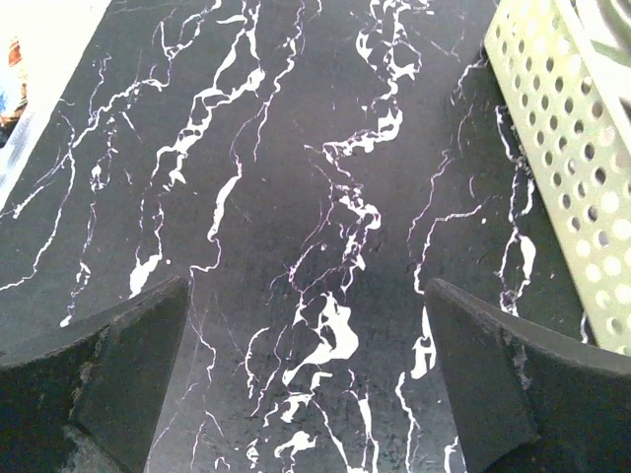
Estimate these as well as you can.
The spot at (299, 412): less than 0.11 metres from camera? Yes or no? No
I want to know how far the spot at (22, 64) is from the camera. In meters, please. Just the number. 0.312
The spot at (519, 121) and the spot at (161, 18): distance? In meters, please. Just the number. 0.290
